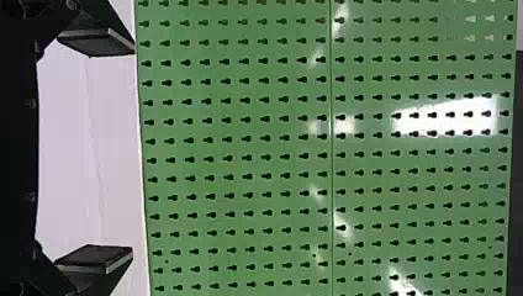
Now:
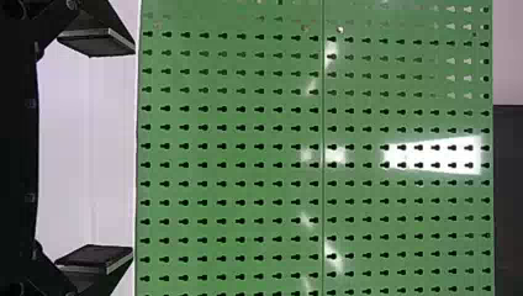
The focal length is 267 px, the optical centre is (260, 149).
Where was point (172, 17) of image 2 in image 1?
out of view
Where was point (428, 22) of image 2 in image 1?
out of view
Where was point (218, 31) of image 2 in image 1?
out of view
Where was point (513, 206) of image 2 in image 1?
out of view
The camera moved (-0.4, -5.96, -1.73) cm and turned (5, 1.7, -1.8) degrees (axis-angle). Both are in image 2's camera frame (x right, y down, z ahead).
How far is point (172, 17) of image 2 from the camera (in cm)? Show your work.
In image 1: out of view, so can't triangulate
Depth ≈ 71.7 cm
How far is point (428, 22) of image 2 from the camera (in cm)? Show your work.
In image 1: out of view, so can't triangulate
Depth ≈ 76.6 cm
